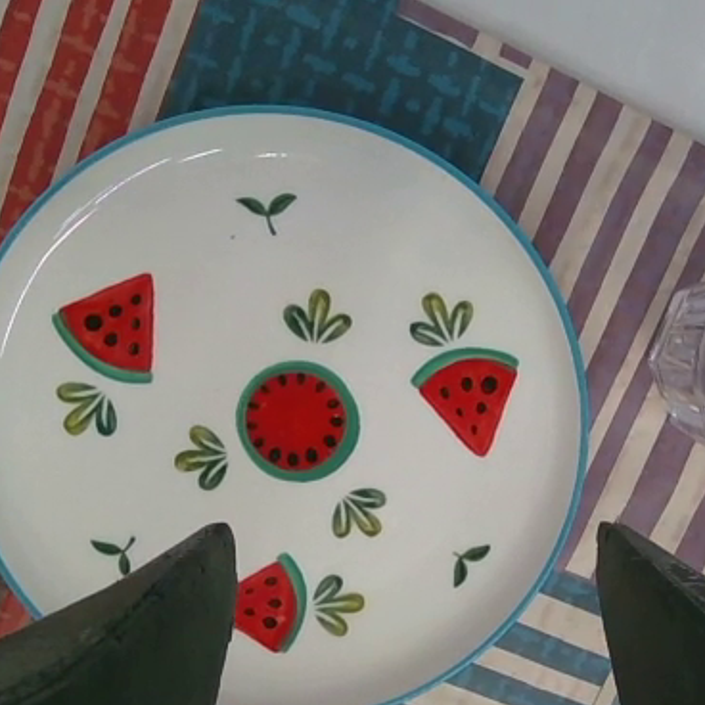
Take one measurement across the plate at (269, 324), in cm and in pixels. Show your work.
True size ≈ 20.5 cm
Edge pixels: (0, 251), (553, 566)
Apparent size = √((553 − 0)² + (566 − 251)²) = 636 px
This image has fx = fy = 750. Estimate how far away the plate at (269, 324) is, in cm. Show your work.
Depth = focal length × true size / apparent size = 750 × 20.5 / 636 = 24.2 cm
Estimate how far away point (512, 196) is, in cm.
25.6
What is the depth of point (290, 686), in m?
0.269
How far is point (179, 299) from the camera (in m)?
0.248
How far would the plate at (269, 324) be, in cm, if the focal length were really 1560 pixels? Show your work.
Depth = focal length × true size / apparent size = 1560 × 20.5 / 636 = 50.3 cm
